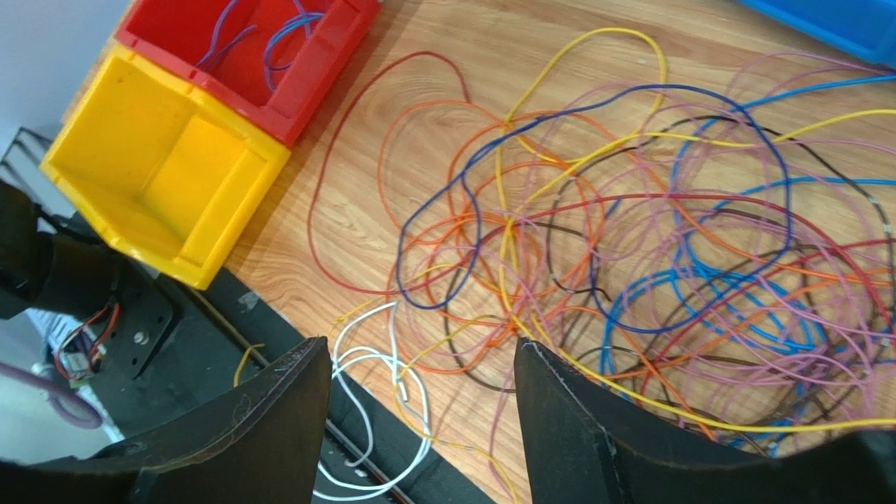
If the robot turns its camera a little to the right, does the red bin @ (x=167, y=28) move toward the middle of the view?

No.

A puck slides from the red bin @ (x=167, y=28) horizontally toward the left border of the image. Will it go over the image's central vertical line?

No.

